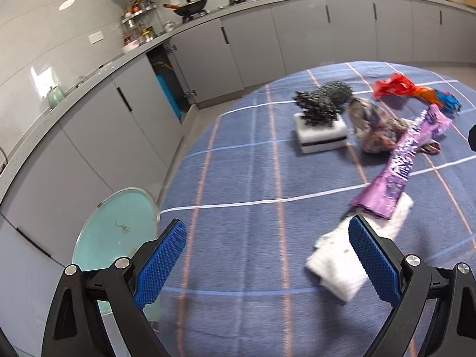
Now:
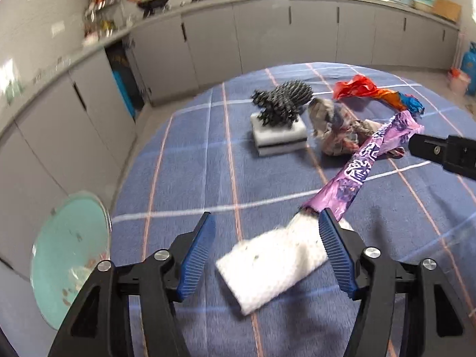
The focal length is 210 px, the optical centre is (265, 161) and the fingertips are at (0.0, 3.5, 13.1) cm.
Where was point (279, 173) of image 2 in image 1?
[321, 169]
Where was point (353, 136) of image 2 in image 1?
[390, 133]
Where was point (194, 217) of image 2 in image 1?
[239, 209]
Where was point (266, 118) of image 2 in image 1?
[308, 117]
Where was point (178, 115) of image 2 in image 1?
[225, 117]
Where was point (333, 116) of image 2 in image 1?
[370, 114]
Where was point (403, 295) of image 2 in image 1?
[435, 301]
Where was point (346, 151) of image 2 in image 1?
[383, 148]
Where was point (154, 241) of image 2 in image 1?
[201, 230]
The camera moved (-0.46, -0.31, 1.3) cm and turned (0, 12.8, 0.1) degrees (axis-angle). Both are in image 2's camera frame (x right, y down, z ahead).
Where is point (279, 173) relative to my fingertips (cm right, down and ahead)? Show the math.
Match in image 1: (321, 169)
Lens distortion: small
With the camera's turn undone = (321, 169) rotated by (0, -12.8, -0.1) degrees = (273, 169)
Shift in x = 273 - 279 = -6 px, too small to triangulate
Depth ≈ 22.1 cm
Right of the camera = (x - centre x) * depth / focal length = (279 - 265) * 22.1 / 210 = 1.5 cm
Down from the camera = (y - centre y) * depth / focal length = (173 - 161) * 22.1 / 210 = 1.3 cm
Offset = (right, down, depth) - fingertips = (1.5, 1.3, 22.1) - (0.0, 3.5, 13.1) = (1.5, -2.2, 9.0) cm
Is that point where the fingertips would close? no
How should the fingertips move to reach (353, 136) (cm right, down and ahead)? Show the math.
Match in image 1: (390, 133)
Lens distortion: too large to triangulate
Depth ≈ 21.2 cm
Right of the camera ≈ 9.6 cm
Down from the camera ≈ -2.8 cm
Offset = (right, down, depth) - fingertips = (9.6, -2.8, 21.2) - (0.0, 3.5, 13.1) = (9.6, -6.3, 8.1) cm
Is that point where the fingertips would close? no
